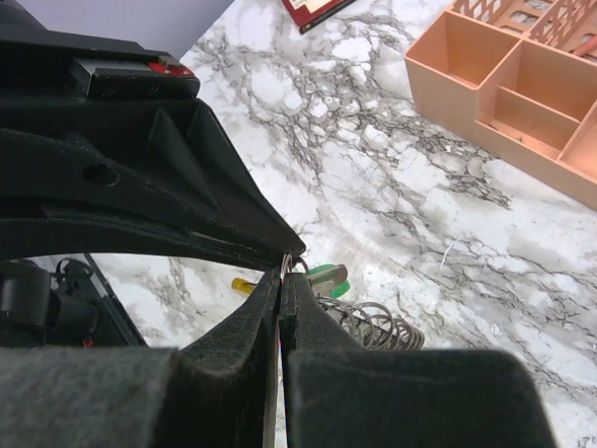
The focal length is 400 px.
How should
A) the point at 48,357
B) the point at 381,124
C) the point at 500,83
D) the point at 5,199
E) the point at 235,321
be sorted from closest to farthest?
the point at 48,357, the point at 235,321, the point at 5,199, the point at 500,83, the point at 381,124

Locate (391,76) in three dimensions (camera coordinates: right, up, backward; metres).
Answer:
(0.115, 0.181, -0.490)

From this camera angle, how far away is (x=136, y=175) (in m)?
0.127

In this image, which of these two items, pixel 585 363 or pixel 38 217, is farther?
pixel 585 363

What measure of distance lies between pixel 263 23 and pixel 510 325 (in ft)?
1.770

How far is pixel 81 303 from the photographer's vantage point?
0.501m

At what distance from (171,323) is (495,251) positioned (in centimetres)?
36.6

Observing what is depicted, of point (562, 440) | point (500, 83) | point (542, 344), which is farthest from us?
point (500, 83)

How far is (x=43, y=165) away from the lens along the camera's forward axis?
11.2 centimetres

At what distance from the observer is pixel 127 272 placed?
21.08 inches

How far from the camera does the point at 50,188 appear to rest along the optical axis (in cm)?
11.8

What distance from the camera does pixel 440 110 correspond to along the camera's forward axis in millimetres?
415

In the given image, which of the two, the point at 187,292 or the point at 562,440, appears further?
the point at 187,292

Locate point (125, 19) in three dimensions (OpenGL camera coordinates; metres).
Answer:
(-0.267, 0.315, -0.616)

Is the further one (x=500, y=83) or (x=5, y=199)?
(x=500, y=83)

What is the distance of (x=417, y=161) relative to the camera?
1.431 feet

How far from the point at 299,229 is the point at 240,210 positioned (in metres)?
0.305

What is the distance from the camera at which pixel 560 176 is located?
1.154 feet

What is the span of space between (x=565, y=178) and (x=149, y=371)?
0.406m

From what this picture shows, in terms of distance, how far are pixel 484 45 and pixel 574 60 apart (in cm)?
8.5

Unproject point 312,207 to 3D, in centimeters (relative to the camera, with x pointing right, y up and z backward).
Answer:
(1.7, 1.9, -46.4)

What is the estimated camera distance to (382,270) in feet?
1.332

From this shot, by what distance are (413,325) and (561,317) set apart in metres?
0.124
